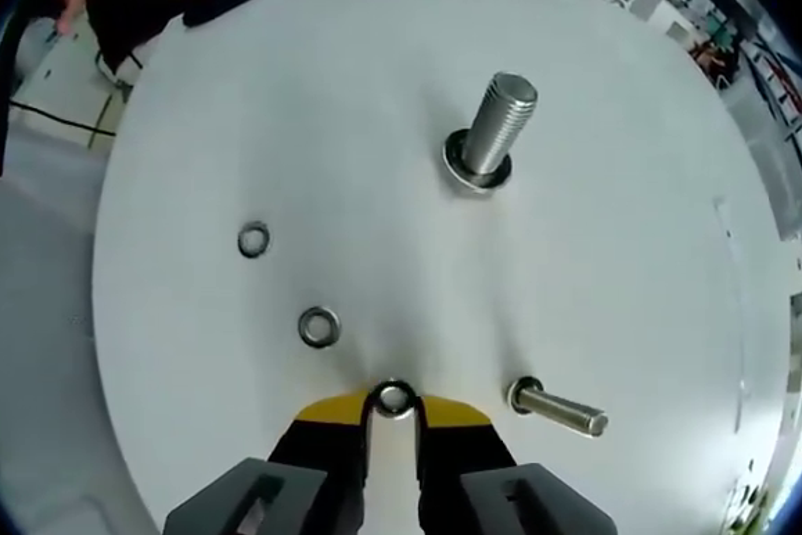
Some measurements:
- Estimate how far from the lens the small washer near (316, 318) is. Round it. Reply in plain English.
- The small washer near (316, 318) has a depth from the camera of 5 in.
- Does the small washer near (316, 318) measure less than 1.6 in from side to side? (yes/no)
- yes
